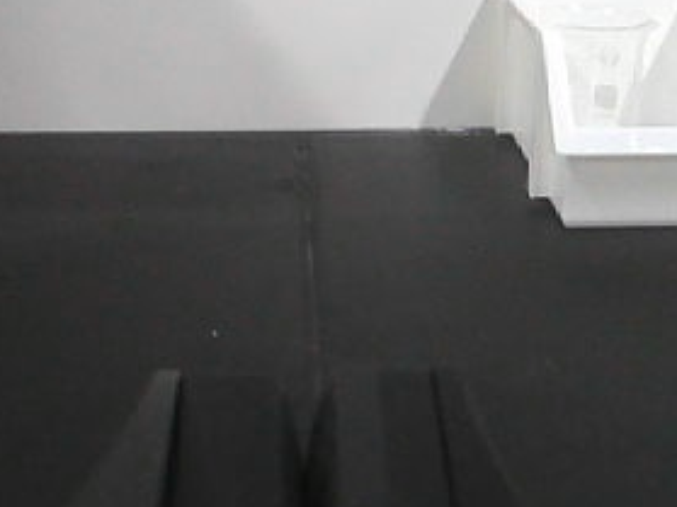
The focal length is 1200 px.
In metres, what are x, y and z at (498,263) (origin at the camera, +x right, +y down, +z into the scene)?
(0.088, 0.005, 0.662)

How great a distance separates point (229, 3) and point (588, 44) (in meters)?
0.259

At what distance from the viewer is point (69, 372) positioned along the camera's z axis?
0.547 meters

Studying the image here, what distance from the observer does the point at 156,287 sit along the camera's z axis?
62.9 centimetres

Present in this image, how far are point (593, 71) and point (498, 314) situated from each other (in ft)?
0.987

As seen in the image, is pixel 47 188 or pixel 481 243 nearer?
pixel 481 243

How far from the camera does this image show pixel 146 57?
0.868 meters

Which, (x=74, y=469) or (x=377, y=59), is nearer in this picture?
(x=74, y=469)

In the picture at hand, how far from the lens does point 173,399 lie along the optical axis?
0.109 m

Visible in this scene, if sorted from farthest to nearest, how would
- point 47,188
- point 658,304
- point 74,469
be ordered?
point 47,188 → point 658,304 → point 74,469

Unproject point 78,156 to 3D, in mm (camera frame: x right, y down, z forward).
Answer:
(-182, -68, 829)

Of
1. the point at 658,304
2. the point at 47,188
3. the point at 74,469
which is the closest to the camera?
the point at 74,469

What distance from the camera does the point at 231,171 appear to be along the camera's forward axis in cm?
79.8

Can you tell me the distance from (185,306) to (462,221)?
0.624 feet

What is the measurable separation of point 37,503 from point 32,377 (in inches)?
3.86

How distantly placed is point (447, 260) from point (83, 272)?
19.9 centimetres

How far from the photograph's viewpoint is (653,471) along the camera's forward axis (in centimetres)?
47.9

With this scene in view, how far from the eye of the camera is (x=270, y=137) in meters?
0.869

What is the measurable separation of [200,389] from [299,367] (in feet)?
1.453

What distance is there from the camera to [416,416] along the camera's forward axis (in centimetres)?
10.6

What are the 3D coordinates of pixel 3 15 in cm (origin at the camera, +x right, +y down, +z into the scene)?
(-24.3, -17.2, 85.1)

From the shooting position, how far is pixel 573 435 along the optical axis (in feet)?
1.651

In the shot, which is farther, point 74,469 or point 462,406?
point 74,469
